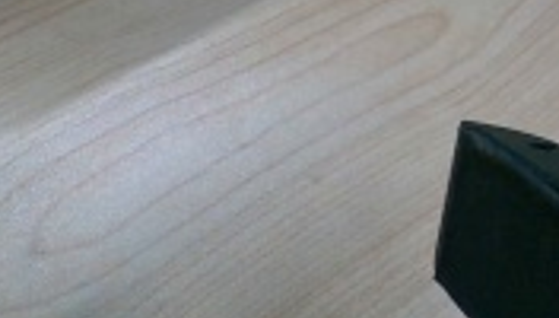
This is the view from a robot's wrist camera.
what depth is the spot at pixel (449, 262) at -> The spot at pixel (449, 262) sits about 10.3 cm away.
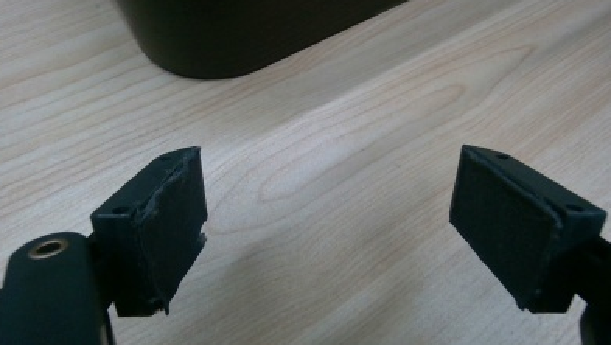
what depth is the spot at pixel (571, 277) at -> The spot at pixel (571, 277) sits about 6.9 cm away.
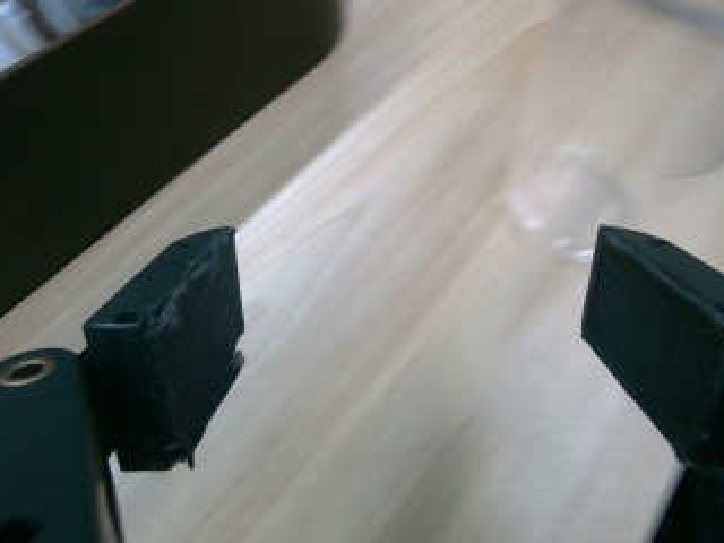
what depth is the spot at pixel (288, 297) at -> The spot at pixel (288, 297) sits about 16.1 cm away.
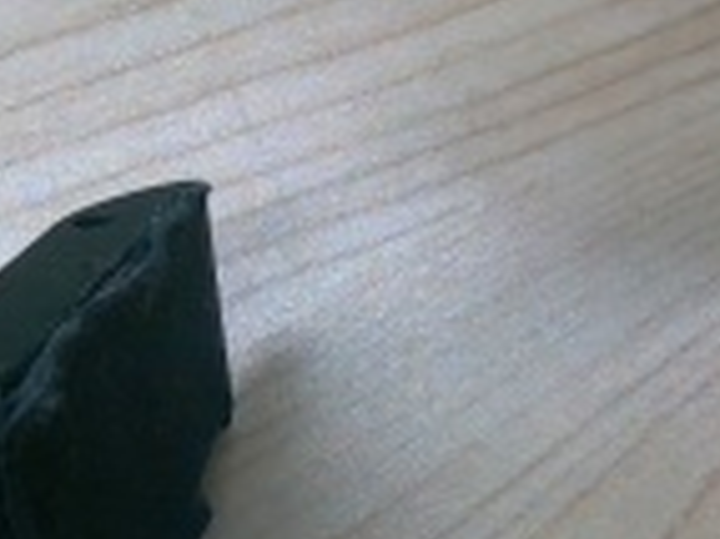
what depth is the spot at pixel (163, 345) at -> The spot at pixel (163, 345) sits about 8.6 cm away.
